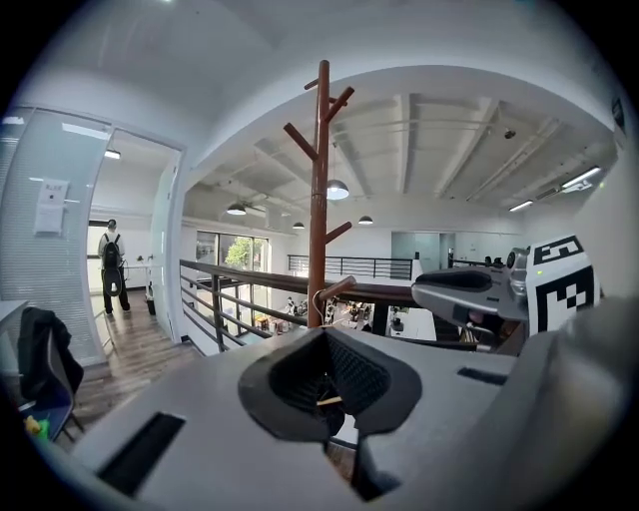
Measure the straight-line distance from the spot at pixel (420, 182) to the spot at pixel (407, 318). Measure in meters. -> 4.39 meters
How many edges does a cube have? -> A cube has 12 edges.
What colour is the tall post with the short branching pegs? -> It is reddish-brown.
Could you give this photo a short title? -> Coat Stand on an Office Mezzanine
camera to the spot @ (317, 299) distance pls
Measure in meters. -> 0.29 meters
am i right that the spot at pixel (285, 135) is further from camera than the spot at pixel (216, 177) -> no
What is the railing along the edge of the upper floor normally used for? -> It keeps people from falling over the edge to the level below.
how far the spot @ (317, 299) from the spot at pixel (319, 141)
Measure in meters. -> 0.34 meters
